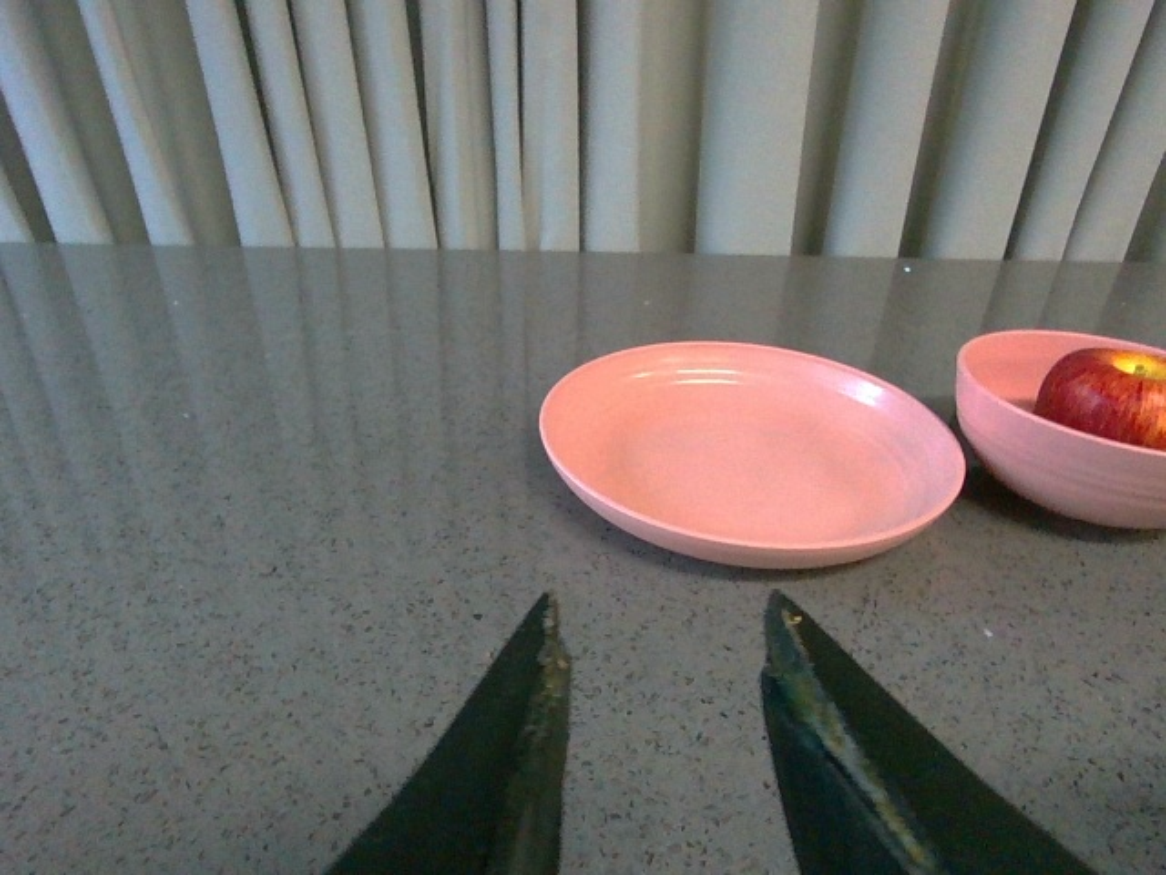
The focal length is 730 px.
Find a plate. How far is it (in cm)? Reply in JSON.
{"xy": [735, 454], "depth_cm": 37.4}
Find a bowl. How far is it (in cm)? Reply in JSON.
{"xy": [1103, 482], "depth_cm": 29.5}
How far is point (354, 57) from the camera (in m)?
0.65
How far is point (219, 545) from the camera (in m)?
0.32
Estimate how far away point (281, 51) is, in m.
0.64
